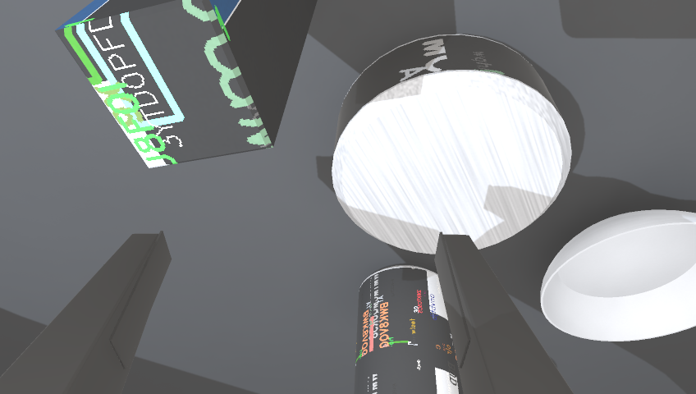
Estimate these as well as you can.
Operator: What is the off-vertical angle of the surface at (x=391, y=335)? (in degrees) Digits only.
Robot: 0
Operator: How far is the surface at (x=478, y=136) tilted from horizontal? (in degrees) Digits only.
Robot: 0
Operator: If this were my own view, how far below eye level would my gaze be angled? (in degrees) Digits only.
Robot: 47
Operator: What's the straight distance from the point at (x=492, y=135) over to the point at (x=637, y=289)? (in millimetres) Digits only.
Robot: 160
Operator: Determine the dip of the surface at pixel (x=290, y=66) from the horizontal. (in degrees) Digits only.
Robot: 90
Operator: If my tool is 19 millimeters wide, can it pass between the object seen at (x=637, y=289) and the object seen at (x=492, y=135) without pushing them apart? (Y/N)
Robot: Y
